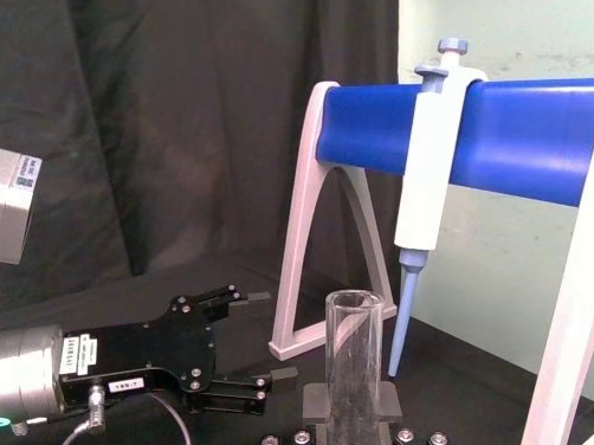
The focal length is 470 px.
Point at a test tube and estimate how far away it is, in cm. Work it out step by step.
Position in the image: (353, 311)
Opposite edges: (328, 391), (377, 391)
Apparent span = 377 − 328 = 49 px
Physical span ≈ 1.5 cm
Distance from the camera = focal length × physical span ÷ apparent span = 470 × 1.5 ÷ 49 = 14.4 cm
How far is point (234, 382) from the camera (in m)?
0.31
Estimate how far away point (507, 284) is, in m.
0.80
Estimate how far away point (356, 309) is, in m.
0.14
